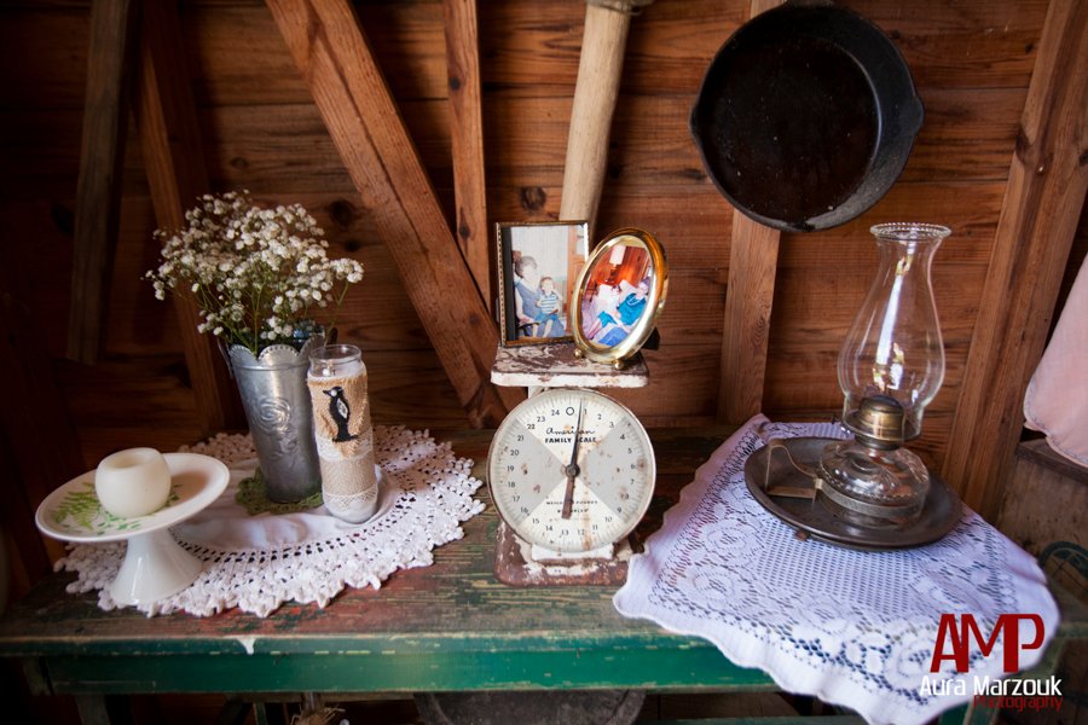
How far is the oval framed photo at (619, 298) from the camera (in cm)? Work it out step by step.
Opposite edges: (643, 230), (595, 362)
Real size ≈ 20.0 cm
Apparent size = √((643 - 595)² + (362 - 230)²) = 140 px
Focal length ≈ 620 px
Depth = focal length · real size / apparent size = 620 · 20.0 / 140 = 88.6 cm
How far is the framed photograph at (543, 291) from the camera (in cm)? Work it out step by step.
Opposite edges: (542, 222), (542, 342)
Real size ≈ 18.8 cm
Apparent size = 342 - 222 = 120 px
Depth = focal length · real size / apparent size = 620 · 18.8 / 120 = 97.1 cm
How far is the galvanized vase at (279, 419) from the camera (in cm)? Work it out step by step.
Opposite edges: (273, 344), (291, 502)
Real size ≈ 24.7 cm
Apparent size = √((291 - 273)² + (502 - 344)²) = 159 px
Depth = focal length · real size / apparent size = 620 · 24.7 / 159 = 96.3 cm
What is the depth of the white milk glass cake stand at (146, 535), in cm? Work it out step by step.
Opposite edges: (40, 503), (214, 502)
Real size ≈ 23.2 cm
Apparent size = √((214 - 40)² + (503 - 502)²) = 174 px
Depth = focal length · real size / apparent size = 620 · 23.2 / 174 = 82.7 cm
